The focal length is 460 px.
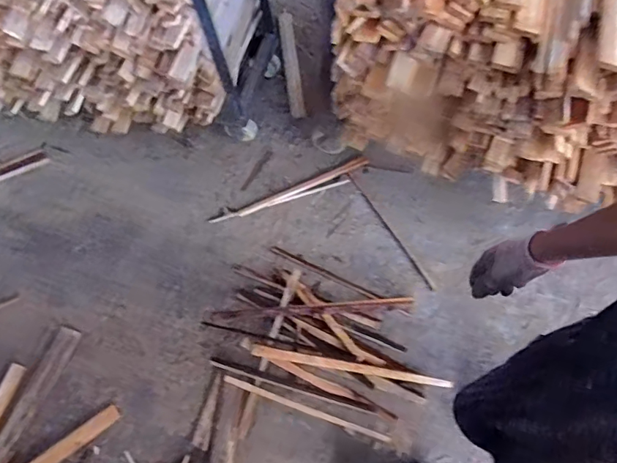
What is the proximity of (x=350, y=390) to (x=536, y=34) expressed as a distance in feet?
3.323

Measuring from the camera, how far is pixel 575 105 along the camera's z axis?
0.922 meters

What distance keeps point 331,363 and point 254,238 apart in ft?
1.586

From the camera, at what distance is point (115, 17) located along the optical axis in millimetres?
1126

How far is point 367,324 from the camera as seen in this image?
141.7 centimetres

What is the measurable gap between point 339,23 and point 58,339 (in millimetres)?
1246

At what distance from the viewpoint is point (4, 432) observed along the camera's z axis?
1.401 m

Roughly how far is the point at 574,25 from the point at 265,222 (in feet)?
3.383

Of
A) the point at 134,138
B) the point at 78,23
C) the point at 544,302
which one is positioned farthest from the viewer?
the point at 134,138

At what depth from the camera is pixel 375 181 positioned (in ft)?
5.187

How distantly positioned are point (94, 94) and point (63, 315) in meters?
0.685

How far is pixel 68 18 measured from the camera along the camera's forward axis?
3.978ft

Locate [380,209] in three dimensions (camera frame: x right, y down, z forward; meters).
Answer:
(0.243, -0.075, 1.550)

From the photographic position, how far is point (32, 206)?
1.678 metres

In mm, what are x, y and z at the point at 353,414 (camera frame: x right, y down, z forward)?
(131, 522, 1322)

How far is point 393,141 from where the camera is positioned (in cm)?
134.3

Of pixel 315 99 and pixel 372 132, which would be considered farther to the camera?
pixel 315 99

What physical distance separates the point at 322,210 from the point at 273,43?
64.8 cm

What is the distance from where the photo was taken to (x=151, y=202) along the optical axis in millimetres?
1597

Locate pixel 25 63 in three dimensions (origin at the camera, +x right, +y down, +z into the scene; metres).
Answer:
(-0.773, -0.460, 1.330)

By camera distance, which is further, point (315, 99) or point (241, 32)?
point (315, 99)

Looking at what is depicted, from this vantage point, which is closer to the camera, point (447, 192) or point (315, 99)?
point (447, 192)

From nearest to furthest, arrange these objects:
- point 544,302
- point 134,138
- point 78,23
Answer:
1. point 78,23
2. point 544,302
3. point 134,138
